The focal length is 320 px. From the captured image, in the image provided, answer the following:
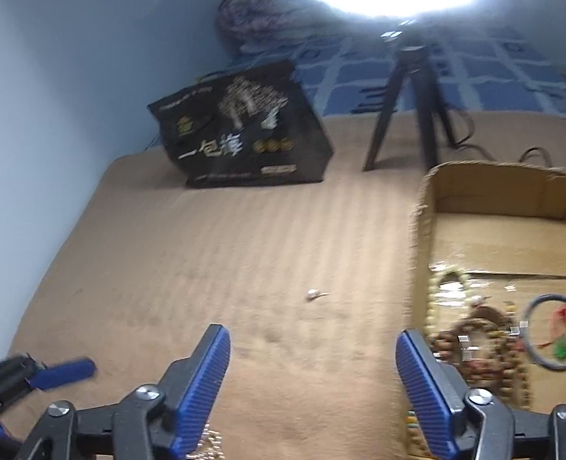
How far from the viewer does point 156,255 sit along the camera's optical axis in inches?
16.75

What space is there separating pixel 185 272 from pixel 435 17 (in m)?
1.089

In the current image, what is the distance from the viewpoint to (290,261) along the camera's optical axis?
0.344m

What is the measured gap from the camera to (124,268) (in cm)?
43.3

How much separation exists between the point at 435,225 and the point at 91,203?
65.5cm

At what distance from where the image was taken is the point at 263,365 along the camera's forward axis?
27.2cm

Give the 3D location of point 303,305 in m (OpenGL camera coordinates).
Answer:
(0.019, -0.072, -0.301)

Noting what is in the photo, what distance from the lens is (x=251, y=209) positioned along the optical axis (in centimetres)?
42.4

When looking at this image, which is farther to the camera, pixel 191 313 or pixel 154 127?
pixel 154 127

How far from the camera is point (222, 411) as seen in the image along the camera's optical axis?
252 millimetres

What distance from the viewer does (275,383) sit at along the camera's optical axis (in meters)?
0.256

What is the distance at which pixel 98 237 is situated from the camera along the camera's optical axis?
51.6cm

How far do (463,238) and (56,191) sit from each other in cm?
71.6

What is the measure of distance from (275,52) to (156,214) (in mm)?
768

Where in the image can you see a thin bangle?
(560, 338)

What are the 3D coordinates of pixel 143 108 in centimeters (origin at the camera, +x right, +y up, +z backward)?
(-37.5, 32.3, -76.0)

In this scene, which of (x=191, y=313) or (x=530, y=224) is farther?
(x=191, y=313)
